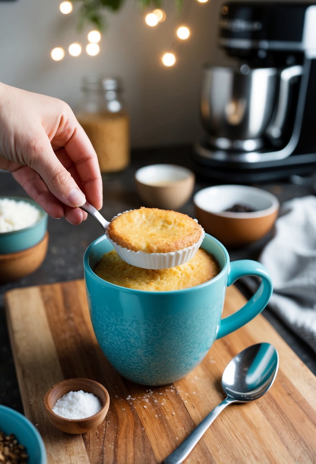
Prompt: Before I go further, how long is the golden brown mini cake at [158, 276]?
Response: 90 mm

Prompt: Does the teal ceramic mug fit in 100 mm of space side to side? (yes/no)
Response: no

Prompt: Please estimate the real-world length of the glass jar with lid, taking its longest visible dimension.
Response: 132 mm

Prompt: How wide is the beige bowl at [235, 221], for grasping purposes?
Response: 87 mm

Prompt: Distance, the teal ceramic mug at [167, 317] to the white paper cupcake liner at [157, 257]?
Response: 43 mm

